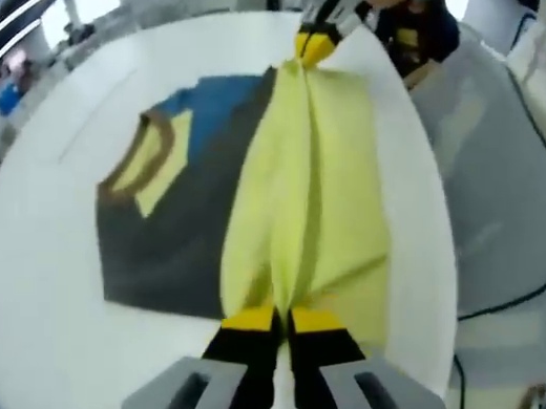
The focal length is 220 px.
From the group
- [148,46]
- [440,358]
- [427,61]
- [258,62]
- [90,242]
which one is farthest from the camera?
[427,61]

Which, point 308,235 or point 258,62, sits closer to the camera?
point 308,235

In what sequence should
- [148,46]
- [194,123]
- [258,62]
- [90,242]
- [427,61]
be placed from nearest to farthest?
1. [90,242]
2. [194,123]
3. [258,62]
4. [148,46]
5. [427,61]

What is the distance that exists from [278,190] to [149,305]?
0.14 metres

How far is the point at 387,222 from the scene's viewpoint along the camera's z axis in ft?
0.60

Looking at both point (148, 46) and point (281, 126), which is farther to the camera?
point (148, 46)

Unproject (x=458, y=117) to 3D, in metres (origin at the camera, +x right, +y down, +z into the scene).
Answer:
(0.259, -0.126, 0.215)

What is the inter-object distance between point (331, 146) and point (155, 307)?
21.1 centimetres

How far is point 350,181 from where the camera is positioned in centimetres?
18.8

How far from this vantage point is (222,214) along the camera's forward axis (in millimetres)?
181

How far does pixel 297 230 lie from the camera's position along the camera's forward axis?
15.4cm

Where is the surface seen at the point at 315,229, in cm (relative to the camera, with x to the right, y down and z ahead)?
(3.1, 1.8, 16.0)

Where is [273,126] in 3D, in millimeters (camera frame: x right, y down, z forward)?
(0, -83, 226)

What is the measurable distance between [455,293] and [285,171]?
200mm

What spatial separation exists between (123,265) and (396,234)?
0.25 m

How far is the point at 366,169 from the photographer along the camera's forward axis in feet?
0.66

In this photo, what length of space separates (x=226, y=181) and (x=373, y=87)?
27.7 cm

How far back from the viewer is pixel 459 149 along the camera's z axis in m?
0.21

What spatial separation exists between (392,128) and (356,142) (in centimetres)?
7.7

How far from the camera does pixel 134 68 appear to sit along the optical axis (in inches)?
14.90

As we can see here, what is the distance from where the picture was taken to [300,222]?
0.16 m

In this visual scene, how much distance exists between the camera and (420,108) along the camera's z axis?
28.5 cm

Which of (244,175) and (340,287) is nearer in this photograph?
(340,287)
